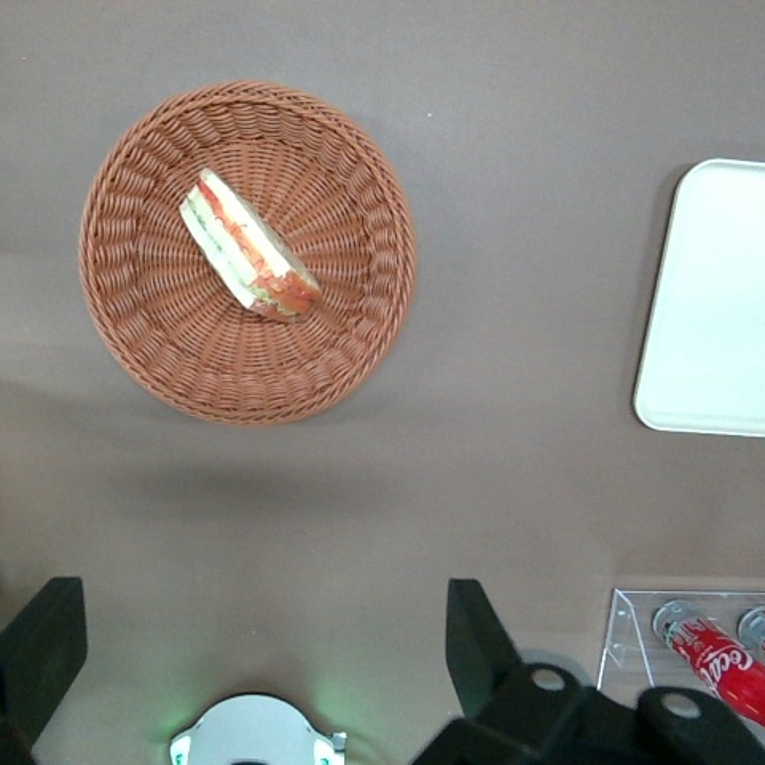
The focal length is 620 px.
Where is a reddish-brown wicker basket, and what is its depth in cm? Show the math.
Pixel: (137, 303)
Endpoints: (247, 82), (247, 424)
Apparent span = 424 - 82 = 342 px
Real span ≈ 29.2 cm
Depth = focal length * real span / apparent span = 620 * 29.2 / 342 = 52.9 cm
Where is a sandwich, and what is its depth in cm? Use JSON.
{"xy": [249, 249], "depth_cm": 48.4}
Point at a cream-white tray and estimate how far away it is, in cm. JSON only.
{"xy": [743, 303], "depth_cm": 60.8}
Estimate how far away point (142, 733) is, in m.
0.710
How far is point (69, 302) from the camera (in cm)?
59.5
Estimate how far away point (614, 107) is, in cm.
56.8
